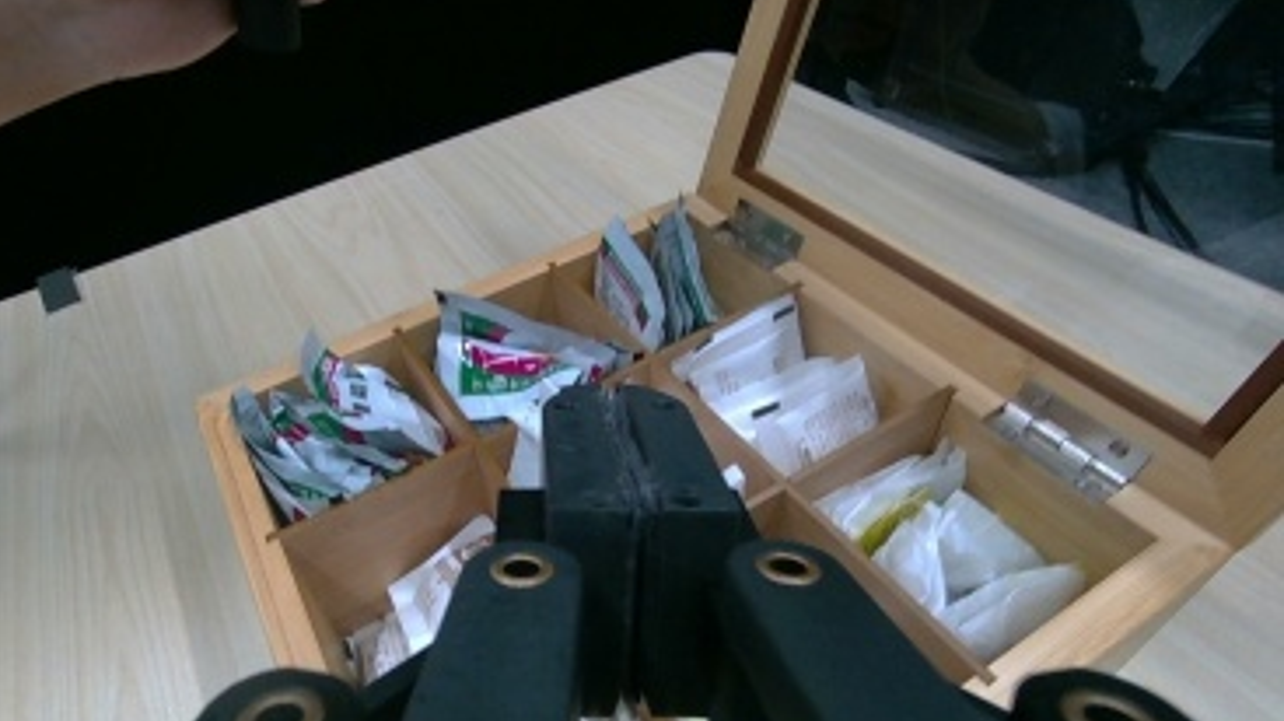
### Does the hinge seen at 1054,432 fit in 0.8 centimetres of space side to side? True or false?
False

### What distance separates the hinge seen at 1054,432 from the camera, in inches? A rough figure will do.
Roughly 9 inches

